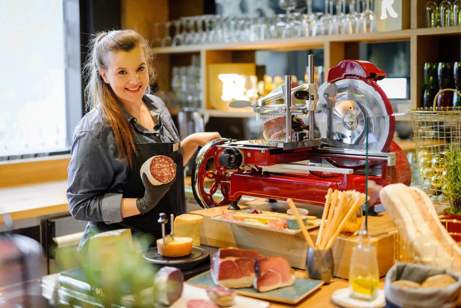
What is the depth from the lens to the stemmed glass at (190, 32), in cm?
388.1
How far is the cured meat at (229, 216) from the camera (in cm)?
157.6
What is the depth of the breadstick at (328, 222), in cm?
134.7
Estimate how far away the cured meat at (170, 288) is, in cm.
117.4
